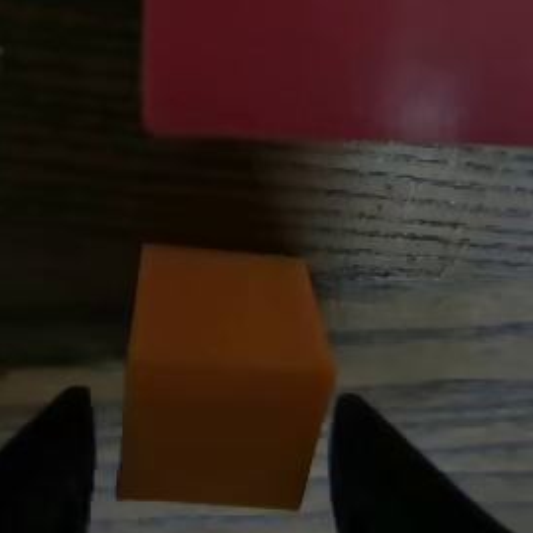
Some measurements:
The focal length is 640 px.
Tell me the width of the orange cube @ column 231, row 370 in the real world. around 2.5 centimetres
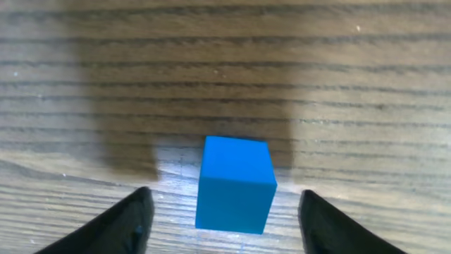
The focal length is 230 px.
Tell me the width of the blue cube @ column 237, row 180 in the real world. around 2.5 centimetres
